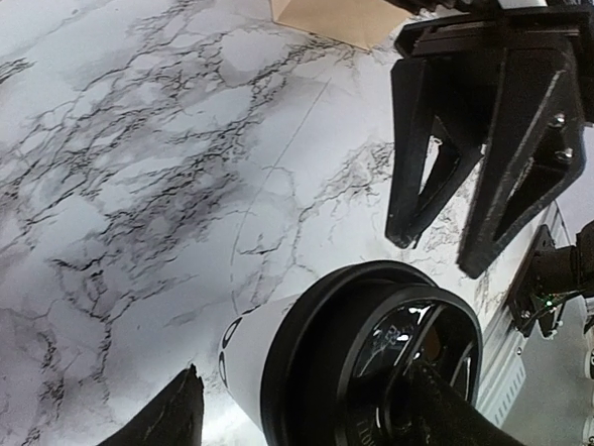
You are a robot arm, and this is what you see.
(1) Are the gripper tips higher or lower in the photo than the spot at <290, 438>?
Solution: higher
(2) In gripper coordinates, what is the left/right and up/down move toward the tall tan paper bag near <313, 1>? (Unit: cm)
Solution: 0.7 cm right, then 14.4 cm up
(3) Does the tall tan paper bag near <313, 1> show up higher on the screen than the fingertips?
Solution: yes
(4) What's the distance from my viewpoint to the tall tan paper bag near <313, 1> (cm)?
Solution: 25.4 cm
